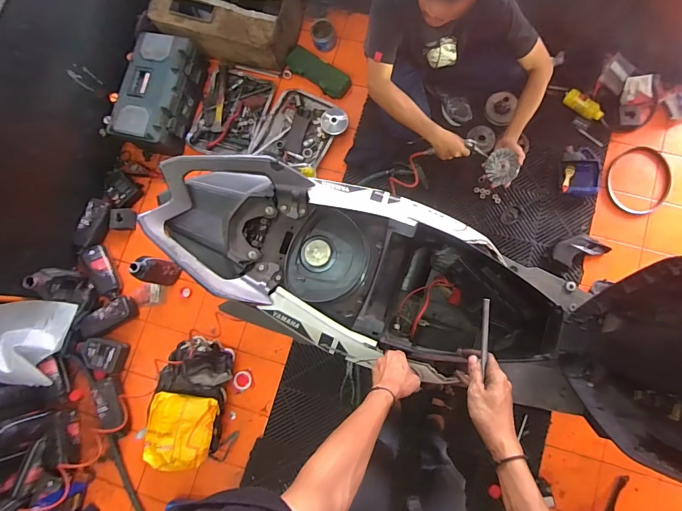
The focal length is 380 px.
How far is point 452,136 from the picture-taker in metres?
1.10

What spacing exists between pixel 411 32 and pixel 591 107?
765mm

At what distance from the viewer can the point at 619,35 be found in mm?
1287

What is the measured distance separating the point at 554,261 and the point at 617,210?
1.034 ft

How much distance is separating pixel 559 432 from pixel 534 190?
2.854 ft

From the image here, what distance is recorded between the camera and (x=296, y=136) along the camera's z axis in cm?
156.4

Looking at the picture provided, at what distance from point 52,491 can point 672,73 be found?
8.670 feet

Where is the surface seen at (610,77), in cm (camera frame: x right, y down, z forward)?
(101.9, -67.1, 135.3)

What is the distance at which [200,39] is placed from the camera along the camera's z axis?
59.63 inches

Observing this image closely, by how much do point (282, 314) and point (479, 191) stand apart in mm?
990

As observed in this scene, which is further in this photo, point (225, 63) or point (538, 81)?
point (225, 63)

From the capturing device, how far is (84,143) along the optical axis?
5.028ft

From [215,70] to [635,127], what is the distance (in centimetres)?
166.5

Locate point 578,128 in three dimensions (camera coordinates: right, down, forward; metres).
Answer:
(0.924, -0.494, 1.403)

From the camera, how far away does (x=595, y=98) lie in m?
1.39

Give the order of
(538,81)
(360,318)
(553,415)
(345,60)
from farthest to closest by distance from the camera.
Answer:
1. (345,60)
2. (553,415)
3. (538,81)
4. (360,318)

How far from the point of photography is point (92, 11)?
1398mm

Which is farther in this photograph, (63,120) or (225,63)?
(225,63)

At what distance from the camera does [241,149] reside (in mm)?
1590

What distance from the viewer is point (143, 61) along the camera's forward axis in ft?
4.80

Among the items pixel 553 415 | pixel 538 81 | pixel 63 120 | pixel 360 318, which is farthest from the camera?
pixel 63 120

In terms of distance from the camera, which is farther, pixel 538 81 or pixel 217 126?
pixel 217 126

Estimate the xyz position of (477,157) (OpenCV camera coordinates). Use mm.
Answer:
(523, -371, 1412)
